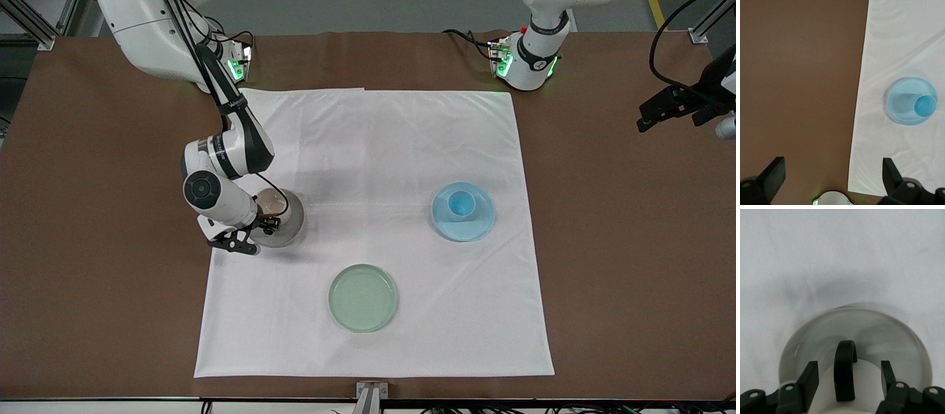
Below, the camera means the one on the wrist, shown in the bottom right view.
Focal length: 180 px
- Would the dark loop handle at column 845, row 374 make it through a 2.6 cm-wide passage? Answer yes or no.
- Yes
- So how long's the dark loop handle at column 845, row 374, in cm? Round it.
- The estimate for the length of the dark loop handle at column 845, row 374 is 5 cm.
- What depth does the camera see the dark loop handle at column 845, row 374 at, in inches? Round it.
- The z-distance from the camera to the dark loop handle at column 845, row 374 is 6 in.
